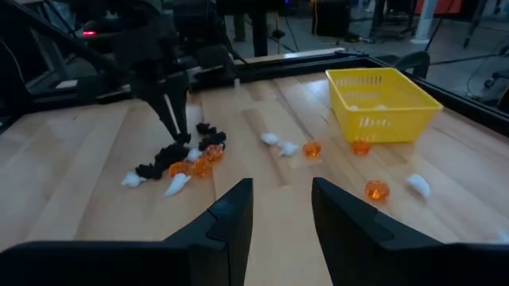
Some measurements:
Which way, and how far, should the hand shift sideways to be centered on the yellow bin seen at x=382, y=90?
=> right: 19.8 cm
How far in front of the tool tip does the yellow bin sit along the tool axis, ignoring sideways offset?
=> approx. 33.8 cm
